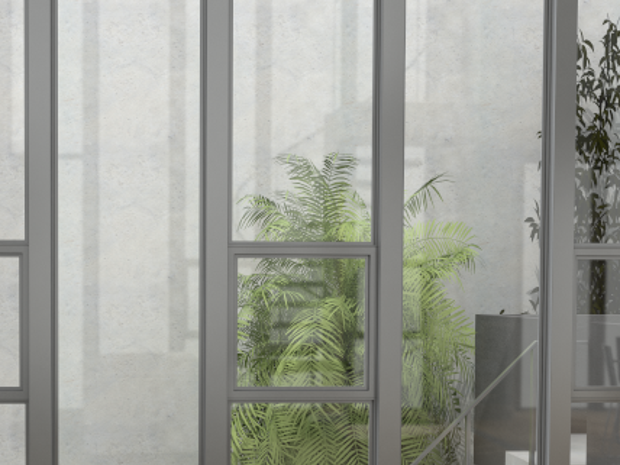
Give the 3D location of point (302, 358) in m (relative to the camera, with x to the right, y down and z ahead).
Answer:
(-0.04, 0.67, 6.82)

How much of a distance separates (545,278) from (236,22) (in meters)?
2.13

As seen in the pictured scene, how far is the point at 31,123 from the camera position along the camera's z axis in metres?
6.56

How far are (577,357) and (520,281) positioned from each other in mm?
512

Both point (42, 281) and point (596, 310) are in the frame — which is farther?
point (596, 310)

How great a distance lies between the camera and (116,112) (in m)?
6.73

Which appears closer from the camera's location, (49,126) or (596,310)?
(49,126)

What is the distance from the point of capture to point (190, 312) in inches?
266

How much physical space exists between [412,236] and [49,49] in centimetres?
213

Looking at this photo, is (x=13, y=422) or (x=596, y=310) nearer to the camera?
(x=13, y=422)

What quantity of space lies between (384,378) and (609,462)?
1342mm

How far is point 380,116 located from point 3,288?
85.4 inches

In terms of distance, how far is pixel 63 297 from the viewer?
6.66 metres

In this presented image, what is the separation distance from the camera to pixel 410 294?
691cm

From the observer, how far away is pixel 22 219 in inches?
262

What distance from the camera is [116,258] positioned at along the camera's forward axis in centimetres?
670

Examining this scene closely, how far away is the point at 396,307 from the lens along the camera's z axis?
6775 mm

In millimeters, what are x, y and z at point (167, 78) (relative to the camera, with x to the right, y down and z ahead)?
(-749, -801, 6771)

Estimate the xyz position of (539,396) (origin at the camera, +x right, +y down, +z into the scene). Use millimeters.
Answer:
(1231, 884, 6974)

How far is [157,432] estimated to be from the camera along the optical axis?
670cm

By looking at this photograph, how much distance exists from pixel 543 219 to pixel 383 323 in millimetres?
1049
